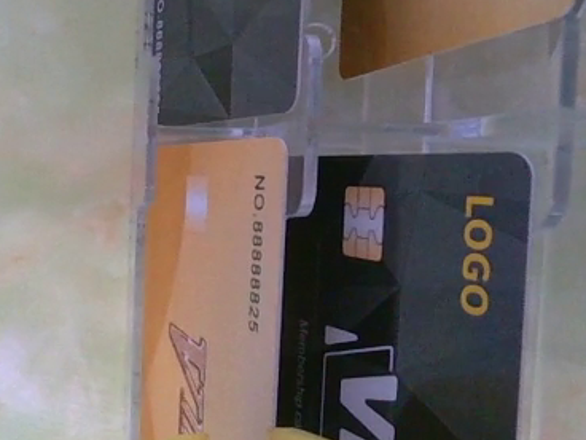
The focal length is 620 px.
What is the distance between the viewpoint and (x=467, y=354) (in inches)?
3.25

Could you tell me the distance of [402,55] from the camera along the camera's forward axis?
0.100 metres

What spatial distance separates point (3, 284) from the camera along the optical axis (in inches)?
5.33

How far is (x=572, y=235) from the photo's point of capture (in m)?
0.155

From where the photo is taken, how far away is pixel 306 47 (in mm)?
92

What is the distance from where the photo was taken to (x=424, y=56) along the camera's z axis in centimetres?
9.5

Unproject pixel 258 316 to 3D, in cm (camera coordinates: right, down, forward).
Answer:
(-0.5, 1.4, 9.3)

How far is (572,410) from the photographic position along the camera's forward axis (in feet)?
0.518

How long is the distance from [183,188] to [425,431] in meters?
0.056

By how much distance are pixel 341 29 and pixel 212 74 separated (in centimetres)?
2.6

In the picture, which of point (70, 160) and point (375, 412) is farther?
point (70, 160)

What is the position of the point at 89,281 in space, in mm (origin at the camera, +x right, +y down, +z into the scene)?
(-47, 14, 138)

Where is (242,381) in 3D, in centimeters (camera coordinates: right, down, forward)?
(-0.8, 2.5, 9.5)

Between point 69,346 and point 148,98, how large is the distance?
6.0 centimetres

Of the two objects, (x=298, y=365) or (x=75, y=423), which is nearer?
(x=298, y=365)

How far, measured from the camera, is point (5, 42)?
13.2 cm

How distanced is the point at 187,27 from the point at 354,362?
0.225ft

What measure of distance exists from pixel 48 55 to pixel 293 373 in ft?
0.288

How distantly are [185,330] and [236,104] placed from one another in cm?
4.0

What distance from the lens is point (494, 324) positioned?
0.261 ft

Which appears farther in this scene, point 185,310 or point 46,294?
point 46,294
